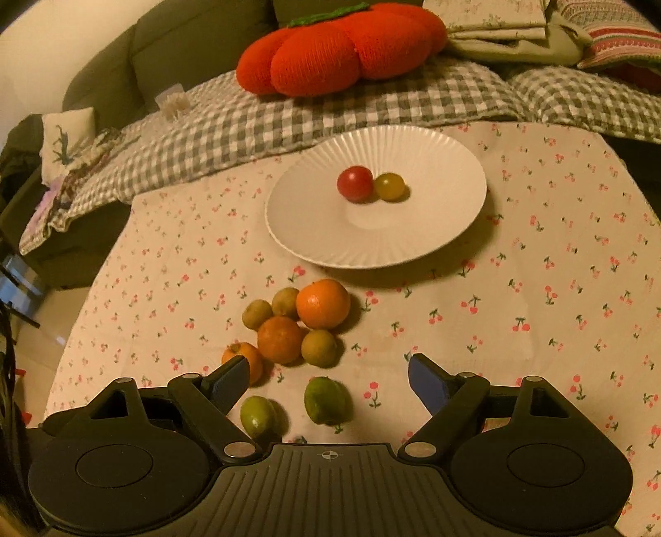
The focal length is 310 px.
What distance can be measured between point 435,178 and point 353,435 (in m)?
0.248

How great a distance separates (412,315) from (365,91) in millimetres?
345

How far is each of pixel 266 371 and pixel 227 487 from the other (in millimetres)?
200

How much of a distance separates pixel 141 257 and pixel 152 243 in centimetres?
2.7

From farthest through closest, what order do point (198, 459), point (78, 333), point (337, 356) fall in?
1. point (78, 333)
2. point (337, 356)
3. point (198, 459)

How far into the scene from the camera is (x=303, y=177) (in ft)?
1.073

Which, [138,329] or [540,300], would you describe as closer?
[540,300]

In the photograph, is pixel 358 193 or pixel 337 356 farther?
pixel 358 193

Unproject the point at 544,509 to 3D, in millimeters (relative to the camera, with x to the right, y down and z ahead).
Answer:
(37, 39, 33)

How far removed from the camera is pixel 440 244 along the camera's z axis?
21.3cm

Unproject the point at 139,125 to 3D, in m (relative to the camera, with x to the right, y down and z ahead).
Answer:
(-0.652, -0.546, 0.794)

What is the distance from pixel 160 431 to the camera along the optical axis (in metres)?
0.057

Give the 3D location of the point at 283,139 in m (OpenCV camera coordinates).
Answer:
(-0.069, -0.212, 0.408)

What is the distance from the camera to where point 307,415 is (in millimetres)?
210

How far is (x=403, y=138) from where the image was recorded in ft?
1.041

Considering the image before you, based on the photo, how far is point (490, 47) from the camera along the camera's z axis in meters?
0.371

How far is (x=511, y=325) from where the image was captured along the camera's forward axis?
7.93 inches

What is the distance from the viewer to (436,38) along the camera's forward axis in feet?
1.111

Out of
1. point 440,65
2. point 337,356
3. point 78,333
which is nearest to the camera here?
point 337,356

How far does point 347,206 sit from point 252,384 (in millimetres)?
201

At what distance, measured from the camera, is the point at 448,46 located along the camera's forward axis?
41.2 centimetres

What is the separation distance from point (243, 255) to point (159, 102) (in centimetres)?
55.0

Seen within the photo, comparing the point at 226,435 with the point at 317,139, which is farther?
the point at 317,139
